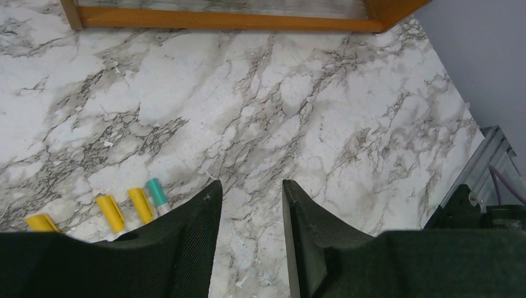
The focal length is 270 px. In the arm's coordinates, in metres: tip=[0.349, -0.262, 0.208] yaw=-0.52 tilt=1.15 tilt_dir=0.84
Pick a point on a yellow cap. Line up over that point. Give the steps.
Yellow cap: pixel (106, 203)
Where the gripper would land: (190, 200)
Error right in the image ≈ -0.085 m
Error up in the image ≈ -0.004 m
Image right, in the arm's axes = (cos(yaw), sin(yaw)) = (cos(-0.52), sin(-0.52)) = (0.868, -0.497)
Image up, in the arm's axes = (-sin(yaw), cos(yaw)) = (0.497, 0.868)
Move = error right × image right + error up × image up = -0.085 × (0.868, -0.497) + (-0.004) × (0.497, 0.868) = (-0.076, 0.039) m
Goal = tip + move = (0.349, -0.262) + (-0.076, 0.039) = (0.273, -0.223) m
Distance to move = √((-0.076)² + 0.039²) = 0.085 m
Lined up to begin with (within 0.02 m)? 0.085 ≥ 0.02, so no
